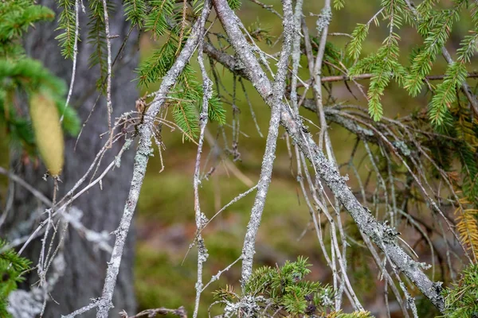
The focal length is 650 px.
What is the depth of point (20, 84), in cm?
81.9
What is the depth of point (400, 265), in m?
0.997
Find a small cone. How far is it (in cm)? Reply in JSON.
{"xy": [48, 132], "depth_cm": 80.0}
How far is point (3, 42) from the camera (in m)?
0.912
